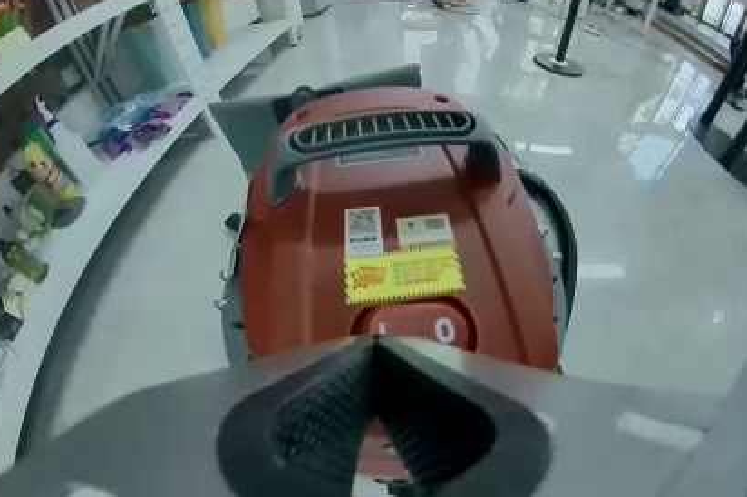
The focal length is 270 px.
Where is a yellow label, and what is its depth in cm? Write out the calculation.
Pixel: (407, 276)
Endpoints: (346, 283), (459, 268)
Apparent size = √((459 − 346)² + (283 − 268)²) = 114 px
Real size ≈ 5.9 cm
Depth = focal length × real size / apparent size = 270 × 5.9 / 114 = 14.0 cm
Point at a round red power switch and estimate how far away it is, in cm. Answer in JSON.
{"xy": [416, 331], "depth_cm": 12.6}
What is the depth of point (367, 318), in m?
0.13
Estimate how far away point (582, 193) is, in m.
0.69
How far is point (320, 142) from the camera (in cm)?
13.9
